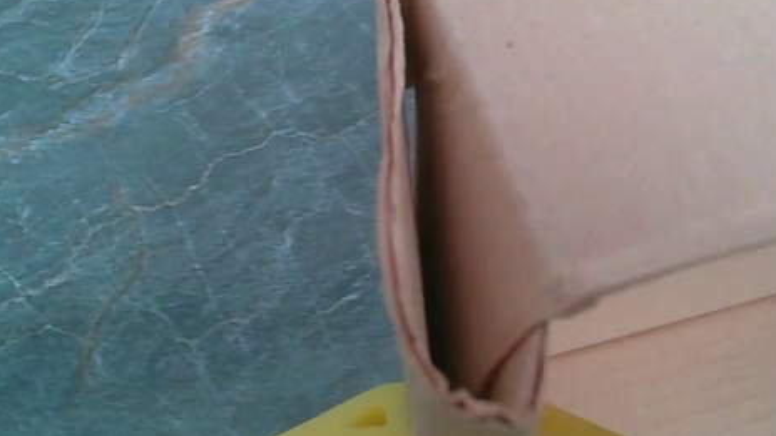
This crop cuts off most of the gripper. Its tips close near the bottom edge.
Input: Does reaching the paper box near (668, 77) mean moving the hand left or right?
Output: Right.
